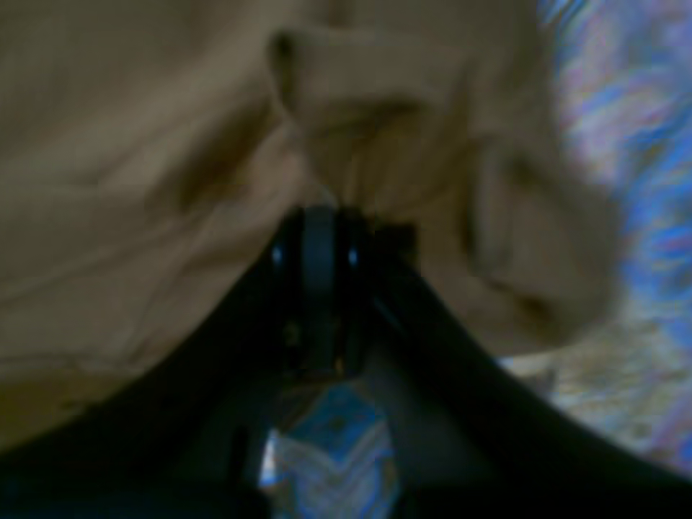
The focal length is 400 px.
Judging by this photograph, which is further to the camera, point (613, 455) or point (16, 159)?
point (16, 159)

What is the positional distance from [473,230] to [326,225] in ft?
0.265

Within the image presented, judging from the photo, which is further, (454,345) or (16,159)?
(16,159)

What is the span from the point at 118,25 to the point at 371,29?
0.089 m

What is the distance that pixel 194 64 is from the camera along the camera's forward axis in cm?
14.2

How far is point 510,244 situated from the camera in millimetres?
164

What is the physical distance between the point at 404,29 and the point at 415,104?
0.117 ft

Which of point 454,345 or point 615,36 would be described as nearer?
point 454,345

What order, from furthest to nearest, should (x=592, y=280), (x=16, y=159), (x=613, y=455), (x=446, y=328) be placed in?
(x=592, y=280)
(x=16, y=159)
(x=446, y=328)
(x=613, y=455)

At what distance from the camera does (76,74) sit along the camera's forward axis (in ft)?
0.432

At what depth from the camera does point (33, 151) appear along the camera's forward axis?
13.4 cm

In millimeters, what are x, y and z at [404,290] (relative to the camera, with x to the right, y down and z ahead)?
(11, 6, 79)

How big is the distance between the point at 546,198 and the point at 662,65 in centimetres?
9.0

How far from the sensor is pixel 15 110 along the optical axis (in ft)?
0.422

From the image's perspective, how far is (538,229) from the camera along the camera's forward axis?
17.6 centimetres

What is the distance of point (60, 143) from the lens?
136mm

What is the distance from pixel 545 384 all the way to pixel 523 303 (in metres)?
0.042

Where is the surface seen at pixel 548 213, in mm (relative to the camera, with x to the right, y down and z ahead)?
(89, -20, 177)

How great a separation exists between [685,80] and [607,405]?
16.1 cm

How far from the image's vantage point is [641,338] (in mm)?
199

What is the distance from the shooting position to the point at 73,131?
13.7cm

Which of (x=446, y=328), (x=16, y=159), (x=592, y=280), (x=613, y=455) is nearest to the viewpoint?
(x=613, y=455)

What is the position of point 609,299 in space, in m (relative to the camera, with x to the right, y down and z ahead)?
(0.125, 0.019, 0.192)
